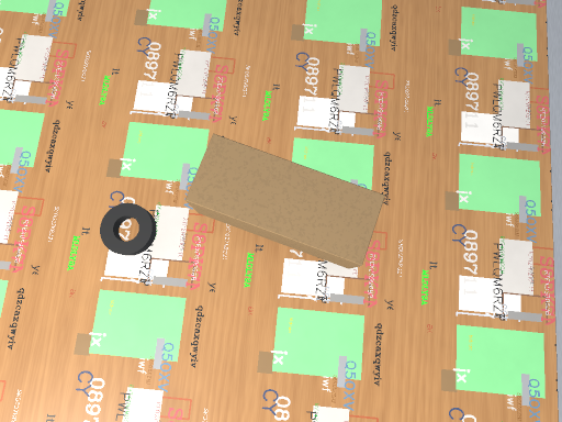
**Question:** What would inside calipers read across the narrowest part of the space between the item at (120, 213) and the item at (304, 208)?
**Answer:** 6cm

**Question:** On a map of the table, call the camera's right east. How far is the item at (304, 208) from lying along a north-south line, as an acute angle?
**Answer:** 74 deg

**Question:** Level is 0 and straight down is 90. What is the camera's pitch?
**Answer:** 79 deg

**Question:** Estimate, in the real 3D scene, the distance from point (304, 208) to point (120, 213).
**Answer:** 23cm

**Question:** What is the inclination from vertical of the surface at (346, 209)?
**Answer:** 90 deg

